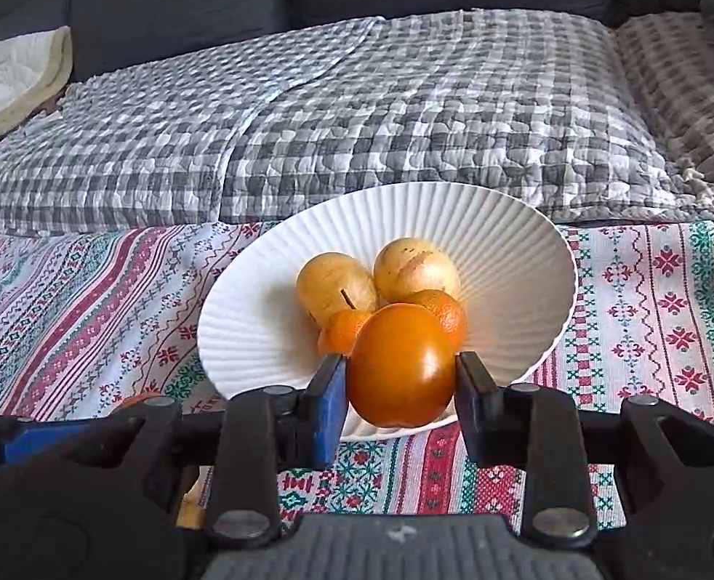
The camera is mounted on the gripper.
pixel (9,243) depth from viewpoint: 21.9 inches
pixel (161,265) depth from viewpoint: 16.8 inches
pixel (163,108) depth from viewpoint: 23.1 inches
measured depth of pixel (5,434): 6.2 inches
